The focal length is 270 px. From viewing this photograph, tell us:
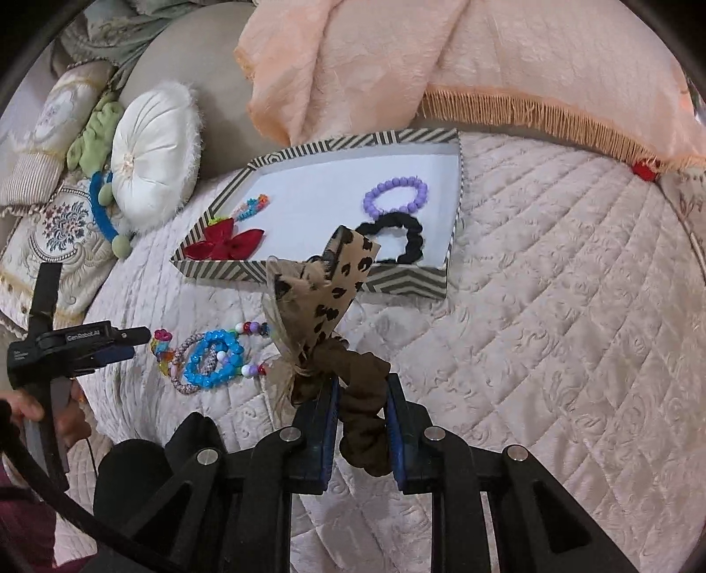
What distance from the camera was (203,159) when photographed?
538 mm

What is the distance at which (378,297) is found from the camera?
0.21 meters

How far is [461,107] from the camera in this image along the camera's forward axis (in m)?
0.27

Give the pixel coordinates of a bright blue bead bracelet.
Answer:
(212,363)

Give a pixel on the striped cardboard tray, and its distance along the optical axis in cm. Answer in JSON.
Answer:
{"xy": [406, 282], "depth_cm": 18.2}

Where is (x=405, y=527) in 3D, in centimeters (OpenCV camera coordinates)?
(2.8, 12.1, 11.6)

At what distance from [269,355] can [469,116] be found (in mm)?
390

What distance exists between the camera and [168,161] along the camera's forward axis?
39.5cm

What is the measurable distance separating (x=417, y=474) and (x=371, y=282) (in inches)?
5.74

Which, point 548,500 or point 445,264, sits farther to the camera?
point 445,264

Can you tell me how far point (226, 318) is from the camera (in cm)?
24.8

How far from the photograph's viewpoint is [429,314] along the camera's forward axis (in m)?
0.19

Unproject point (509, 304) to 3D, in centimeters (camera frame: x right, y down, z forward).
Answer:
(10.9, -0.5, 17.0)

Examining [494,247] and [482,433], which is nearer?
[482,433]

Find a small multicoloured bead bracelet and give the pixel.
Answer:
[253, 206]

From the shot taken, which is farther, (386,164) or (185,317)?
(386,164)

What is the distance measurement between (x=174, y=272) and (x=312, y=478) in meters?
0.40

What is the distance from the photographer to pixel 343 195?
0.29m

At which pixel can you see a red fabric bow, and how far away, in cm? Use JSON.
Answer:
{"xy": [225, 243], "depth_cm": 28.5}

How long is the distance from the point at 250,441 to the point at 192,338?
0.12 metres

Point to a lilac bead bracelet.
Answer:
[394,194]

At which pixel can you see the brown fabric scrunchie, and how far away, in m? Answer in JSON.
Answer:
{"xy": [362, 418], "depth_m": 0.103}

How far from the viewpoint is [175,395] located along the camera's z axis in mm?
213
